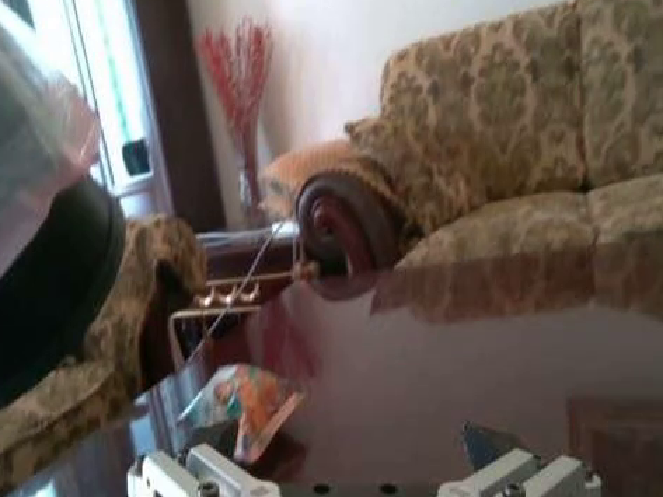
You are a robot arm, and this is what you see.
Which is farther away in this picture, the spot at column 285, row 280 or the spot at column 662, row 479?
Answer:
spot at column 285, row 280
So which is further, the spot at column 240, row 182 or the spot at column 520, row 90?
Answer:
spot at column 240, row 182
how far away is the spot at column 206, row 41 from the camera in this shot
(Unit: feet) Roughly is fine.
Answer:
8
